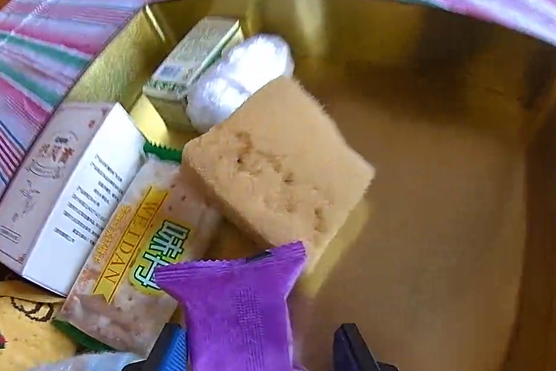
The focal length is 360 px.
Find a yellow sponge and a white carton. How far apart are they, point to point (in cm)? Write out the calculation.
Yellow sponge: pixel (280, 171), depth ≈ 14.3 cm
White carton: pixel (73, 201), depth ≈ 15.4 cm
Gap in the image plane ≈ 9.6 cm
Depth gap = 15.4 - 14.3 = 1.1 cm
Total distance = √(gap in the image plane² + depth gap²) = √(9.6² + 1.1²) = 9.7 cm
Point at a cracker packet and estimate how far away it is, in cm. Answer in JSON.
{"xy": [132, 272], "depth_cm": 15.4}
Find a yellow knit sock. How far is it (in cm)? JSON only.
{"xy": [14, 342], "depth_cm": 14.3}
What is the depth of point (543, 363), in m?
0.11
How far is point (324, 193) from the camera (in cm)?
14.4
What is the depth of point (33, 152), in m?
0.17
